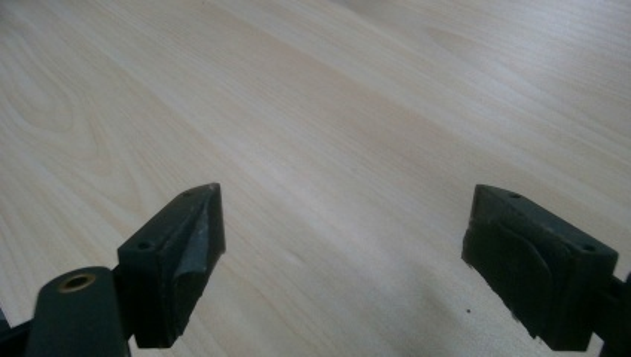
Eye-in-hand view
Query: How far is the spot at 359,82 beyond the spot at 526,216 as seen from the camera?
Result: 4.2 inches
Query: Of the spot at 572,217 and the spot at 523,34, which sits deeper in the scene?
Result: the spot at 523,34
Query: If I'm looking through this camera, how far away is the spot at 567,308?
Result: 2.6 inches
Query: Which is closer to where the photo was taken from, the spot at 363,110 or the spot at 374,42?
Result: the spot at 363,110
